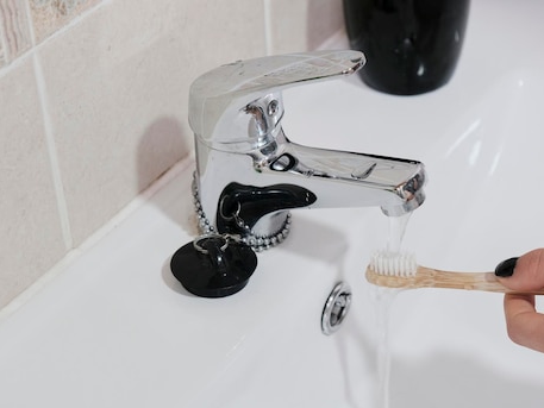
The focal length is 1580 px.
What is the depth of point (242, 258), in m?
0.85
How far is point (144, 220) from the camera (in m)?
0.89
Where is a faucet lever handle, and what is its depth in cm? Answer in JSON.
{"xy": [256, 85], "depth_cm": 78.8}
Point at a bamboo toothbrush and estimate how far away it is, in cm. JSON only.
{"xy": [433, 277], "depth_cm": 82.0}
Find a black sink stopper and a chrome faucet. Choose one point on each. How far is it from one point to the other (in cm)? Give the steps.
Black sink stopper: at (213, 265), depth ~ 84.2 cm
Chrome faucet: at (276, 163), depth ~ 82.9 cm
Difference in the image plane ~ 6.4 cm
Depth difference = 84.2 - 82.9 = 1.3 cm
Total distance = sqrt(difference in the image plane**2 + depth difference**2) = sqrt(6.4**2 + 1.3**2) = 6.5 cm
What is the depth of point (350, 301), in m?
0.90
